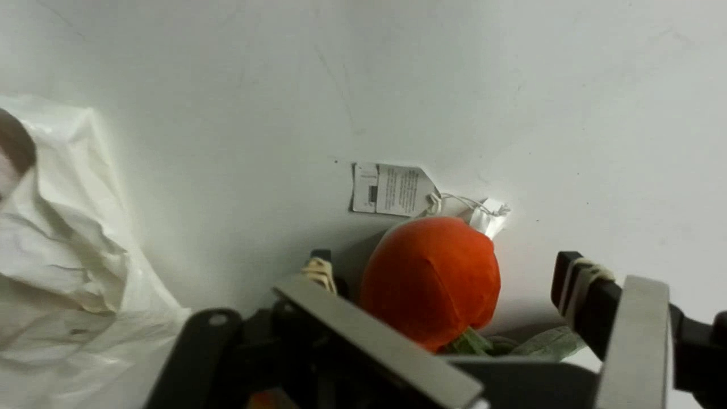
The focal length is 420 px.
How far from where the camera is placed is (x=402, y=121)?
0.24 metres

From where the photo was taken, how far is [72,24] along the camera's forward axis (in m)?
0.24

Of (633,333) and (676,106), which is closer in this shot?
(633,333)

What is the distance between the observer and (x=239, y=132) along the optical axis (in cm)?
25.7

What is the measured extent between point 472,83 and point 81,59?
0.23 metres

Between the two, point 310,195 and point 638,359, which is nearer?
point 638,359

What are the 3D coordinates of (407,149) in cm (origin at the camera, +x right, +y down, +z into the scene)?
(2.5, -3.4, 24.8)

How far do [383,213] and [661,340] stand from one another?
7.23 inches

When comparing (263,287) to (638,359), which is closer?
(638,359)

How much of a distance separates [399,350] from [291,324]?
0.104ft

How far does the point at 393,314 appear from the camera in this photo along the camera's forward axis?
208 mm

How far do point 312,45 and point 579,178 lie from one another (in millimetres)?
170

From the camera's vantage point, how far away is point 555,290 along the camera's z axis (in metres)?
0.16

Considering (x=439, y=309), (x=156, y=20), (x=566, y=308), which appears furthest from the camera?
(x=156, y=20)

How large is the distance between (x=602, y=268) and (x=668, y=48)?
13.8cm

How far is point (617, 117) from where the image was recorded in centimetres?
22.5

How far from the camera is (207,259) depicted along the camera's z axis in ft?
0.98

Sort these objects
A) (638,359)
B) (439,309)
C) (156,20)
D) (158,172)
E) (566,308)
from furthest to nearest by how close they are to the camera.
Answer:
1. (158,172)
2. (156,20)
3. (439,309)
4. (566,308)
5. (638,359)

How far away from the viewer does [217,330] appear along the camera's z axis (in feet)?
0.32

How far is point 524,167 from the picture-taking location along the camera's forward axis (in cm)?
24.3

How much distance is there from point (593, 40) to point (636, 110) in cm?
4.5

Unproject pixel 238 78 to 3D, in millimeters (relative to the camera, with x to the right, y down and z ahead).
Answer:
(-74, -75, 243)

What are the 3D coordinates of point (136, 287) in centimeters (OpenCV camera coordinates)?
(-17.2, 6.0, 31.2)
